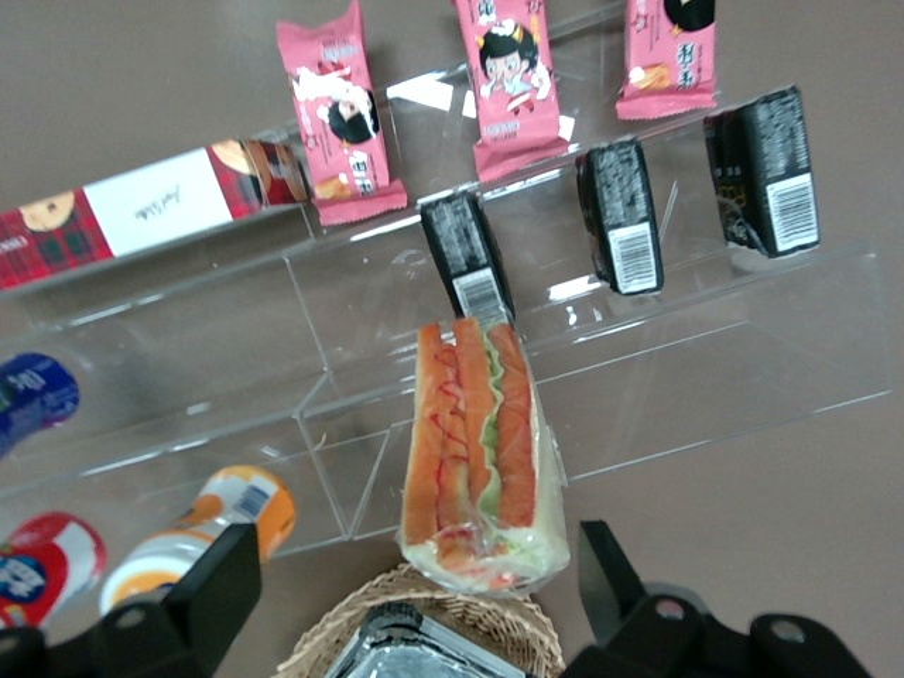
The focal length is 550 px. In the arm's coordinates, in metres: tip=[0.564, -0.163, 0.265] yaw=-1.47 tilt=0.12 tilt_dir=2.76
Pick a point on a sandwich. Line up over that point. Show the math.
Sandwich: at (475, 445)
Spot straight below the gripper: (437, 461)
Error right in the image ~ 0.012 m
Error up in the image ~ 0.004 m
Image right, in the arm's axes = (cos(yaw), sin(yaw)) = (cos(-1.47), sin(-1.47)) = (0.101, -0.995)
Image up, in the arm's axes = (-sin(yaw), cos(yaw)) = (0.995, 0.101)
Move = error right * image right + error up * image up = 0.012 * (0.101, -0.995) + 0.004 * (0.995, 0.101) = (0.005, -0.012) m
Target = tip + move = (0.564, -0.163) + (0.005, -0.012) = (0.569, -0.175) m
Distance to move = sqrt(0.005**2 + (-0.012)**2) = 0.013 m
Lined up to begin with (within 0.02 m)? 0.013 < 0.02, so yes
